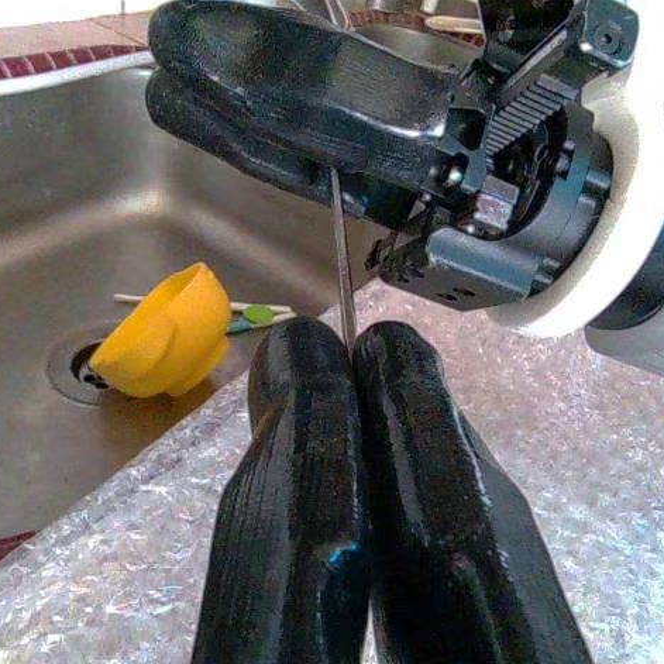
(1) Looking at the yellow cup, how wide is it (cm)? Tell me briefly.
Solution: Something like 10 centimeters.
